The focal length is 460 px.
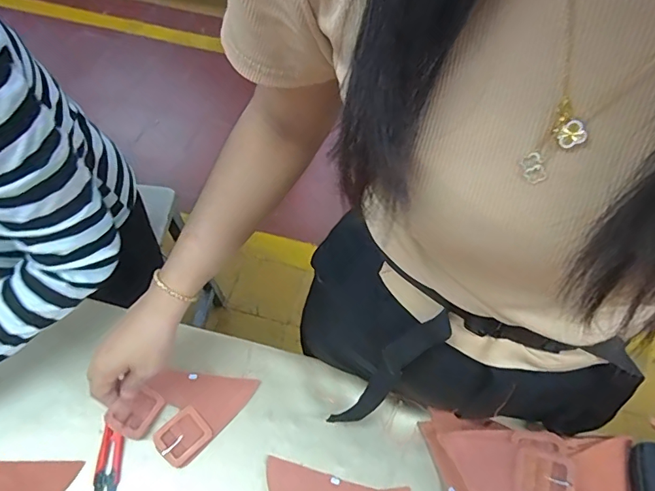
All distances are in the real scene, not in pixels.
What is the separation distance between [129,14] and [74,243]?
7.545ft

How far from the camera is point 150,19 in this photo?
7.503 feet

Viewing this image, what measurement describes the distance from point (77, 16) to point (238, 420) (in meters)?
2.40

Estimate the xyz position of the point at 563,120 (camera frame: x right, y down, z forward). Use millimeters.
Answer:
(103, -55, 200)

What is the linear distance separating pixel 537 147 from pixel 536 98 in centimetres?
2.3

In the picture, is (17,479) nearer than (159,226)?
Yes

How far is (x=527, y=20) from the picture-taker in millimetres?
185

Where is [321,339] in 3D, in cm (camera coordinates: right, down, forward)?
(-0.7, 11.1, 54.1)

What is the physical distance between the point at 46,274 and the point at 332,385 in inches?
13.00

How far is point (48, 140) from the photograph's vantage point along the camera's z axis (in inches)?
15.24

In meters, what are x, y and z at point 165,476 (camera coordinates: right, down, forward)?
(-0.168, 0.239, 0.474)

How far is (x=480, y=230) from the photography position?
0.24 metres

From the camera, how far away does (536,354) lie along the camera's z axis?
1.194 feet

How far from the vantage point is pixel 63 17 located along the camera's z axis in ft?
7.22

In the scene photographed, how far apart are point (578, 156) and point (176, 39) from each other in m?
2.38

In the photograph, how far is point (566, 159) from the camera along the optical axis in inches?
8.18

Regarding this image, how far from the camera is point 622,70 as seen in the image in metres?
0.18

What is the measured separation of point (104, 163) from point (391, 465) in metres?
0.52

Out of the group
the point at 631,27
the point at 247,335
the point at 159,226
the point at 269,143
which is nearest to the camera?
the point at 631,27

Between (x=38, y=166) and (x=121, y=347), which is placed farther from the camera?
(x=121, y=347)

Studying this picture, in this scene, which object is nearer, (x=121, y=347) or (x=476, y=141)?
(x=476, y=141)

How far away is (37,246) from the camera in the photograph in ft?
1.41

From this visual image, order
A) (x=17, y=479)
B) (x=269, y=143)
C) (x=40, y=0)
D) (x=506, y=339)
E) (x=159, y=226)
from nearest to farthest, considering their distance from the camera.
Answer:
(x=506, y=339) < (x=269, y=143) < (x=17, y=479) < (x=159, y=226) < (x=40, y=0)
